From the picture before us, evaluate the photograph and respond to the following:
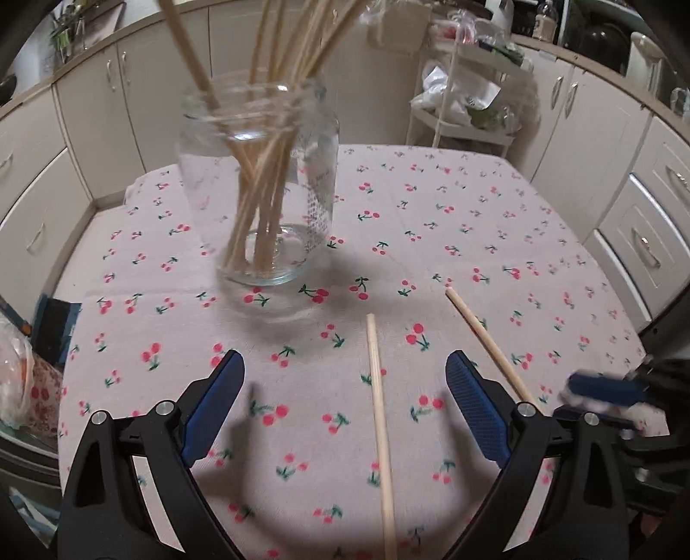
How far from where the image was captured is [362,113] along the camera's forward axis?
0.860m

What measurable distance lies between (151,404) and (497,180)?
0.416 m

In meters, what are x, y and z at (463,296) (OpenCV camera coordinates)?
(0.087, 0.011, 0.178)

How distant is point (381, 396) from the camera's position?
0.433ft

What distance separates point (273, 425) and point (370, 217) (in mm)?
175

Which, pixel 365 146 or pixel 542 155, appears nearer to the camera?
pixel 365 146

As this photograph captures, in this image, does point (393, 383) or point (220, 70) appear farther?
point (220, 70)

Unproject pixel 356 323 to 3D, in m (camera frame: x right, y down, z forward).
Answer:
(0.008, 0.026, 0.160)

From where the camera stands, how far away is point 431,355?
5.86 inches

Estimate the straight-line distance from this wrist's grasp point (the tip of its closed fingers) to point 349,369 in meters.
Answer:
0.018

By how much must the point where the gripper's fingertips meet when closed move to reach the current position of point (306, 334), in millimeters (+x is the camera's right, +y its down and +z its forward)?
(-21, -3, 22)

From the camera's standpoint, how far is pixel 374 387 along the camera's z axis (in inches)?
5.32

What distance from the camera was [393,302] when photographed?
6.73 inches

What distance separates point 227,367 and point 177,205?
0.200m

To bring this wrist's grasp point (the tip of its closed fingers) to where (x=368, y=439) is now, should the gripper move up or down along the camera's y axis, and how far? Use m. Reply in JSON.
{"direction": "down", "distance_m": 0.046}

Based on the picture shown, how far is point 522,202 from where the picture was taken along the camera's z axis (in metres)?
0.268

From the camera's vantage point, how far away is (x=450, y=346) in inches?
5.99

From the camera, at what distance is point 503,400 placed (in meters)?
0.073

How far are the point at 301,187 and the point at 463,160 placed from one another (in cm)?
29.0

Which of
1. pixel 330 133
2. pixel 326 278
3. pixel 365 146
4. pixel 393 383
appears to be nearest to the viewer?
pixel 330 133

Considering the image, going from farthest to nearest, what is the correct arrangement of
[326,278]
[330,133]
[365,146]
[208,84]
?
[365,146], [326,278], [330,133], [208,84]

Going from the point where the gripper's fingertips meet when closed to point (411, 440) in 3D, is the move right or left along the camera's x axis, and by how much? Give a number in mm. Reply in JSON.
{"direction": "right", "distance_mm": 36}

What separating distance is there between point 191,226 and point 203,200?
10.3 centimetres

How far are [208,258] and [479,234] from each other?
23.4cm

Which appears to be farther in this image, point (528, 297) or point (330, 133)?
point (528, 297)

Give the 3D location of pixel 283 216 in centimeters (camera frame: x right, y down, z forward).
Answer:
(-3.0, -3.3, 13.2)

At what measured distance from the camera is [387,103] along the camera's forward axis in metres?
0.830
